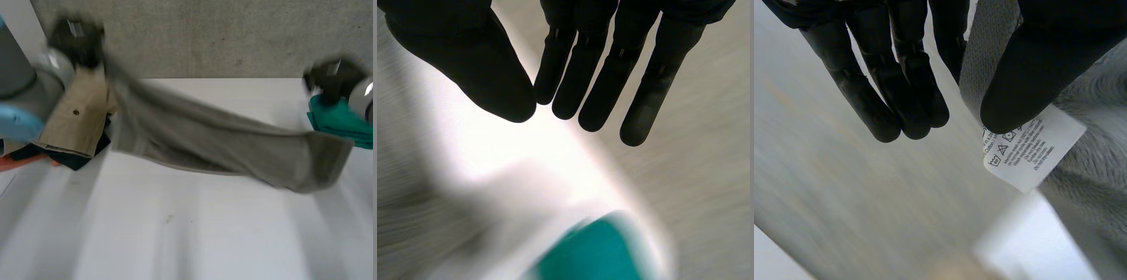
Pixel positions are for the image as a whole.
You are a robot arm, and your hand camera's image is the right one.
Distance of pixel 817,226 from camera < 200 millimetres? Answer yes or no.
No.
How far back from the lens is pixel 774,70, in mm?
497 millimetres.
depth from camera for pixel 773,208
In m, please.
0.493 metres.
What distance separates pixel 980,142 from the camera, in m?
0.586 metres.
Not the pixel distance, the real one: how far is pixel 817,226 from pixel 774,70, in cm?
35.7 centimetres.
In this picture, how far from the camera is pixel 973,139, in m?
0.583 metres.
